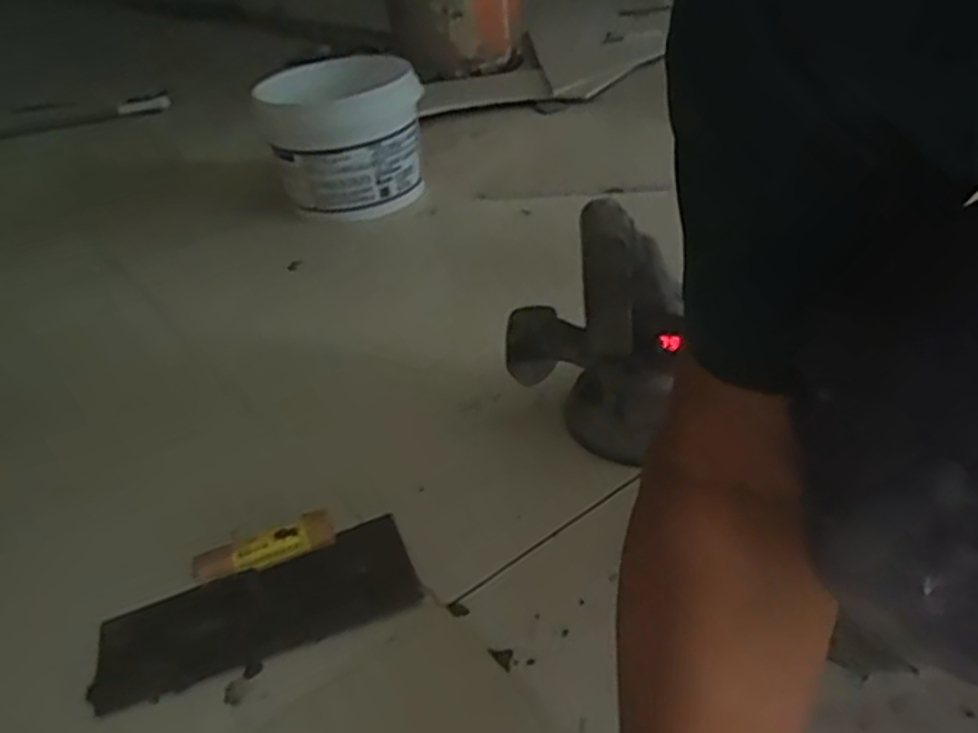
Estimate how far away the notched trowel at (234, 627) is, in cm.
59.8
